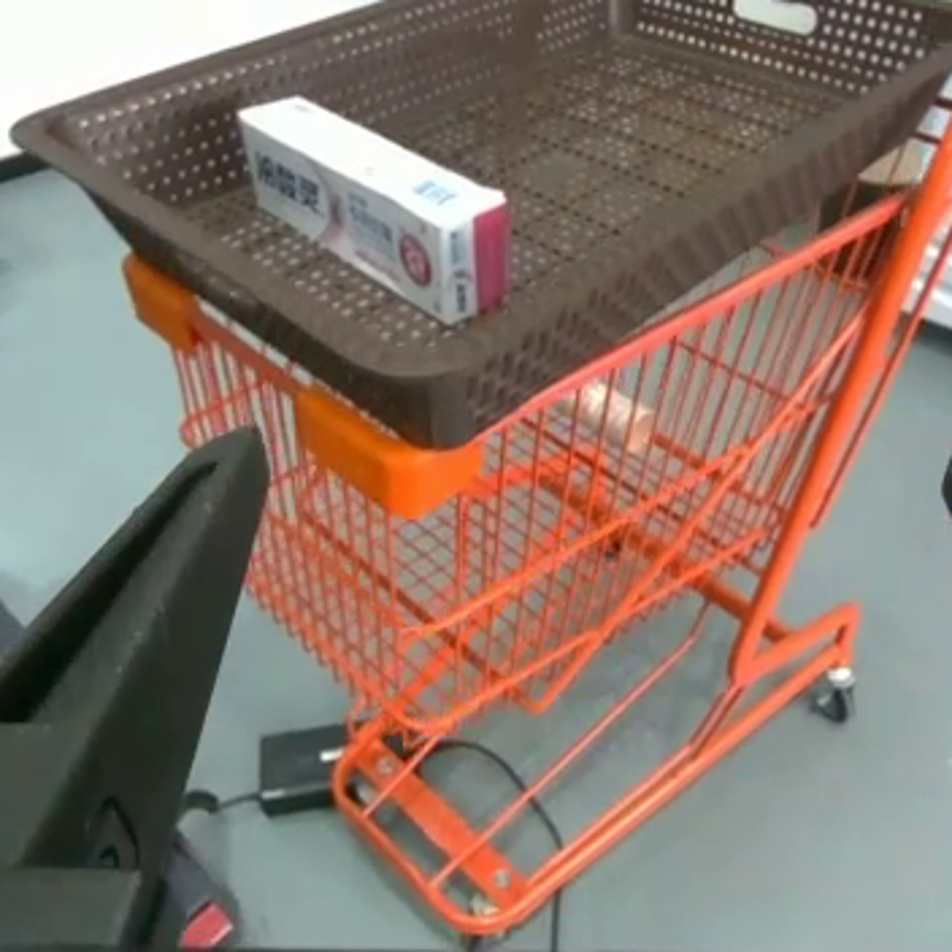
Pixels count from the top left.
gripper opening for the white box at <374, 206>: 6.9 centimetres.
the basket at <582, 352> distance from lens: 39.7 centimetres.
